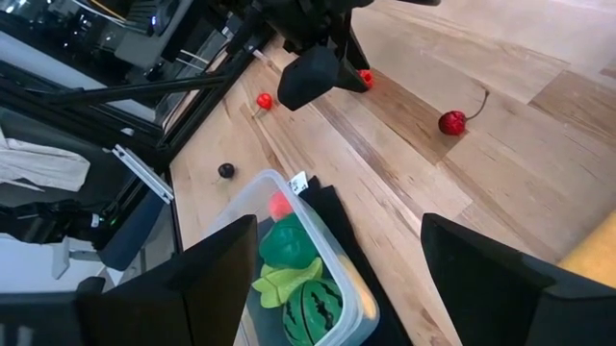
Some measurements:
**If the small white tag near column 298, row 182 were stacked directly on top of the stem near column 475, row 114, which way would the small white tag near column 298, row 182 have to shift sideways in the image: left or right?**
Right

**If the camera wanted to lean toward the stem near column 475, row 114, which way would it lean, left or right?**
Right

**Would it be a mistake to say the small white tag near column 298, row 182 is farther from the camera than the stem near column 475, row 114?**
No

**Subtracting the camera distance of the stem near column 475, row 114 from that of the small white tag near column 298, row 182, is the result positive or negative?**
Positive

